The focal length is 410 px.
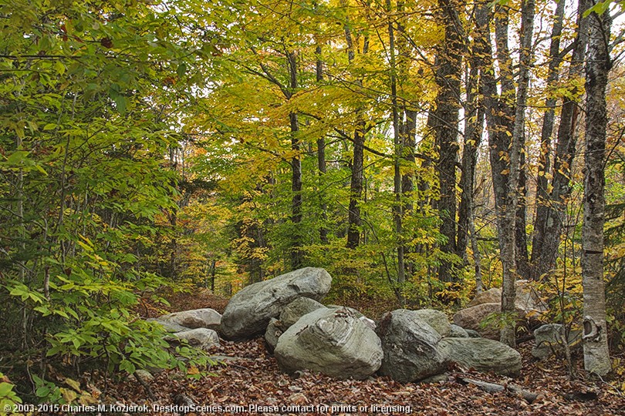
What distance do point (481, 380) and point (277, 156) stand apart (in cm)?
707

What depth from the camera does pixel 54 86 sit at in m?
4.00

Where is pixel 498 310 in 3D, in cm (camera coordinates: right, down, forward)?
(363, 202, 803)

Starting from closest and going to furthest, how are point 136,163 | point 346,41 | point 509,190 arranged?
point 136,163 → point 509,190 → point 346,41

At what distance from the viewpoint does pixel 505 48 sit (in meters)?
8.08

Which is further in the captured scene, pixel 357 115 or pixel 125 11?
pixel 357 115

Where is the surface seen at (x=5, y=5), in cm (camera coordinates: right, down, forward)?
(-181, -120, 243)

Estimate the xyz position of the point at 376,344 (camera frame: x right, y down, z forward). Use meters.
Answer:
(1.00, 2.14, 6.41)

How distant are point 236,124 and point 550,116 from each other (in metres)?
9.07

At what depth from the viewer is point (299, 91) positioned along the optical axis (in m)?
9.45

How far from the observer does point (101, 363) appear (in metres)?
4.34

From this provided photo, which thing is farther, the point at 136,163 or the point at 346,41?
the point at 346,41

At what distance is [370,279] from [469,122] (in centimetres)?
432

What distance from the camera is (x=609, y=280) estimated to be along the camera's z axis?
6973 mm

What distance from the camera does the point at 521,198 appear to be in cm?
905

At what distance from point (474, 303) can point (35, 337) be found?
8610 mm

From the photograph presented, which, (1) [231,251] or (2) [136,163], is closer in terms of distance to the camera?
(2) [136,163]

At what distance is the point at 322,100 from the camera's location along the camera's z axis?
8.59 meters

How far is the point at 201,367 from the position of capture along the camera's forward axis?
6445 mm

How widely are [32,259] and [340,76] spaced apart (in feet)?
21.6

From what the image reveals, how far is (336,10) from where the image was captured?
17.1 ft

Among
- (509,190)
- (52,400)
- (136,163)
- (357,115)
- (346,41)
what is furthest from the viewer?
(346,41)

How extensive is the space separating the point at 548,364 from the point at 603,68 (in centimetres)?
445
